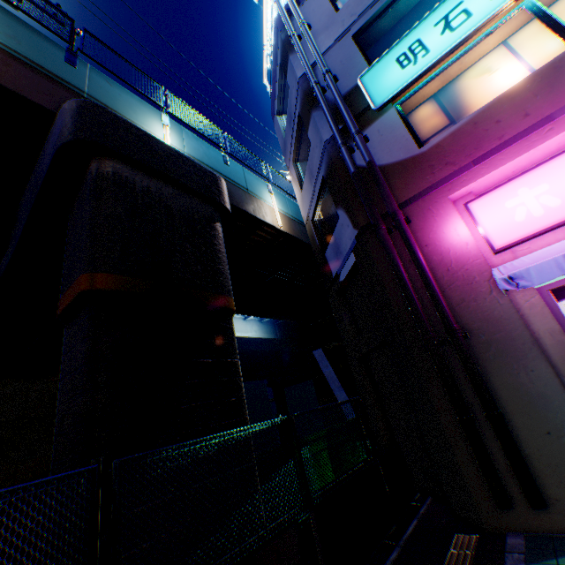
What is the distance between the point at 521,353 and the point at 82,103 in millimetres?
9559

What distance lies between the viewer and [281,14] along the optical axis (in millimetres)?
9867

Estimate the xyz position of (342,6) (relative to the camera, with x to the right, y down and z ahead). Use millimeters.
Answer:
(1987, -9201, 9422)

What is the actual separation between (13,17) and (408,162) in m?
9.61

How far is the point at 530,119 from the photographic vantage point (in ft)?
16.4

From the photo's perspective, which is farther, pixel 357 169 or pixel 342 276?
pixel 342 276

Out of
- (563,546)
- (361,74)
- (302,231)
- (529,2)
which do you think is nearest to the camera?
(563,546)

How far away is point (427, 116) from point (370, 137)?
140 cm

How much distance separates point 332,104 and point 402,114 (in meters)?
1.98

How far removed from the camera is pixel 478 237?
17.7ft

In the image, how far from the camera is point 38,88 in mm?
6211

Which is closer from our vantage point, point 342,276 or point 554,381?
point 554,381

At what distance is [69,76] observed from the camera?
6973 millimetres

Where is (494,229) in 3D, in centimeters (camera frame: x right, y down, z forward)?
(382, -96, 508)

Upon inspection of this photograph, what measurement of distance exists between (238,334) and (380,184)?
15898 mm

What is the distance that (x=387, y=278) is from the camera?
6078 mm

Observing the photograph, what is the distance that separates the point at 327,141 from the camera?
25.9 feet

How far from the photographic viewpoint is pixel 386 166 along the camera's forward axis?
21.6 ft

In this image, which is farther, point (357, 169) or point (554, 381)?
point (357, 169)

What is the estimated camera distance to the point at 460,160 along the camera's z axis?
559 cm

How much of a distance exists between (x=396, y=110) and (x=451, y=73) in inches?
53.5

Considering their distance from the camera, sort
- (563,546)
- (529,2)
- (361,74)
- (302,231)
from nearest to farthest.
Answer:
(563,546) → (529,2) → (361,74) → (302,231)

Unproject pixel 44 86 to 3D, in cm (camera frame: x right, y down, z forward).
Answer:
(-536, -442, 636)
